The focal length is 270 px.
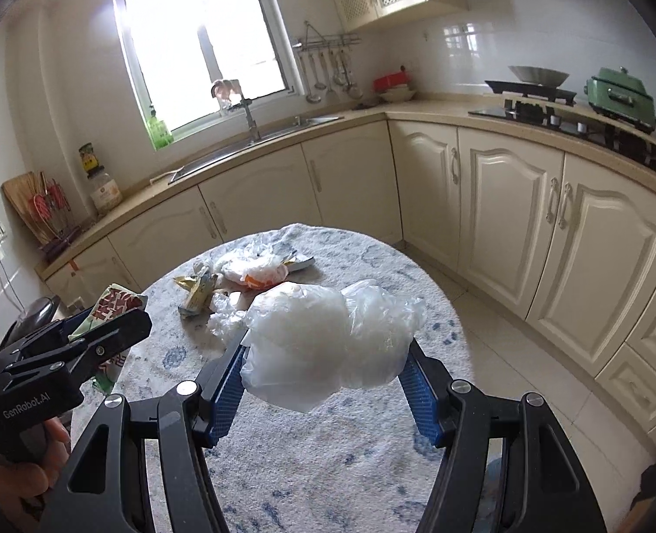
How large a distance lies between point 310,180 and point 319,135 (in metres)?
0.18

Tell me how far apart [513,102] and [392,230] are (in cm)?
85.7

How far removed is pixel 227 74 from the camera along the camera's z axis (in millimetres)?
1169

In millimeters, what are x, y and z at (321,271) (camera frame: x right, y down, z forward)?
(-9, 7, 358)

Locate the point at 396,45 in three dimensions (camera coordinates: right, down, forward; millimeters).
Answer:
(447, -1395, 1242)

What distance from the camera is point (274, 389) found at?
0.298 feet

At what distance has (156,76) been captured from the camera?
3.214ft

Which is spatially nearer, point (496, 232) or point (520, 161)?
point (520, 161)

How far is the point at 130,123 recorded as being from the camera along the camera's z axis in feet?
3.14

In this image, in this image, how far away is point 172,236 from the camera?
89.2 centimetres

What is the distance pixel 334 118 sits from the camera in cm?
109.0

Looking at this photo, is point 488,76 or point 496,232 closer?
point 496,232

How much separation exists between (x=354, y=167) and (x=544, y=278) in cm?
85.2

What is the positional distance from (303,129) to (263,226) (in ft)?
1.38

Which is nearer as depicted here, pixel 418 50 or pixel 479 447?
pixel 479 447

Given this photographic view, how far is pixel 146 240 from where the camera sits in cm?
84.7

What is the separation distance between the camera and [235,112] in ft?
4.05

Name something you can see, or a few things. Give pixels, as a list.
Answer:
- crumpled clear plastic bag (323, 340)
